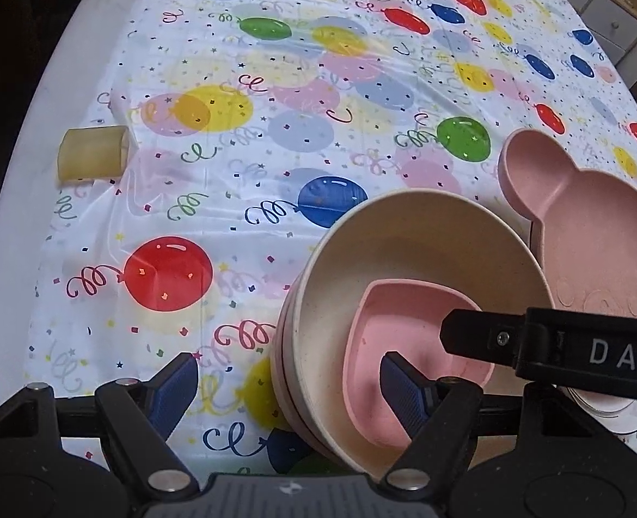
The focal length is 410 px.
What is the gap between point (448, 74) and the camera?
13.47 inches

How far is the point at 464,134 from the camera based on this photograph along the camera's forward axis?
1.019 feet

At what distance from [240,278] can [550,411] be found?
170mm

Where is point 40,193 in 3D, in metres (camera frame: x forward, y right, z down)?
(0.207, -0.171, -0.041)

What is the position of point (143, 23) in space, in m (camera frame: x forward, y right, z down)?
(0.282, -0.145, -0.203)

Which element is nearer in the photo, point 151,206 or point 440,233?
point 440,233

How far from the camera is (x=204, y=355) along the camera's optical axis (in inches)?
7.77

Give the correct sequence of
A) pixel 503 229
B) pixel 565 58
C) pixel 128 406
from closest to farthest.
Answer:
1. pixel 128 406
2. pixel 503 229
3. pixel 565 58

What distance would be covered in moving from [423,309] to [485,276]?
0.095 ft

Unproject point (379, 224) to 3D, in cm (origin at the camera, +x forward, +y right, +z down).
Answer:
(15.6, 2.3, -1.3)

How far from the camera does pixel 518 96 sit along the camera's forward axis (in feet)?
1.18

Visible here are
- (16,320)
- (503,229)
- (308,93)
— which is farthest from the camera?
(308,93)

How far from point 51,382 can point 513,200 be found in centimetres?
28.1

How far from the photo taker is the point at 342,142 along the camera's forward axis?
0.901 ft

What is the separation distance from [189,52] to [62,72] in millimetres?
103

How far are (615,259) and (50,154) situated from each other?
16.79 inches

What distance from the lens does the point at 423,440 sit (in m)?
0.07

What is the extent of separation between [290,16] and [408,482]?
0.37 meters

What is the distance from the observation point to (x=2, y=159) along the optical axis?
1.846 ft

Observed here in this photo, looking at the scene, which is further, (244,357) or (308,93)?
(308,93)

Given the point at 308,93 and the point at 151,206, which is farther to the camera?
the point at 308,93

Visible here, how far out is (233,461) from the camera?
0.18 metres

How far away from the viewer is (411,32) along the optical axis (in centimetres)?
35.8
